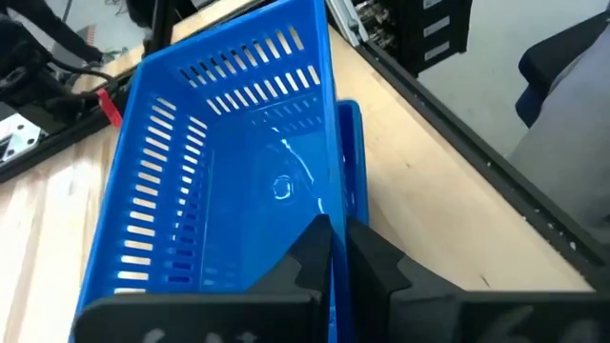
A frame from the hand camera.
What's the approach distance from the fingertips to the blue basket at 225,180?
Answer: 84 mm
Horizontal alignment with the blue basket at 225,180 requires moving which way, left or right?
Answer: Left
